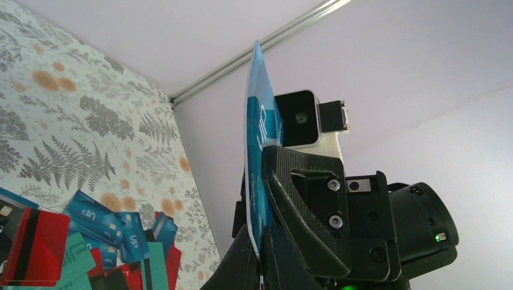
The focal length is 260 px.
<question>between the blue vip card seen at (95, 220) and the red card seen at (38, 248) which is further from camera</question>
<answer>blue vip card</answer>
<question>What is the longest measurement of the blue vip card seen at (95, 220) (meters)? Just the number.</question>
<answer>0.097</answer>
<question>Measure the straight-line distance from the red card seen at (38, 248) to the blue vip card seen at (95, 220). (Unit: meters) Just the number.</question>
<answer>0.087</answer>
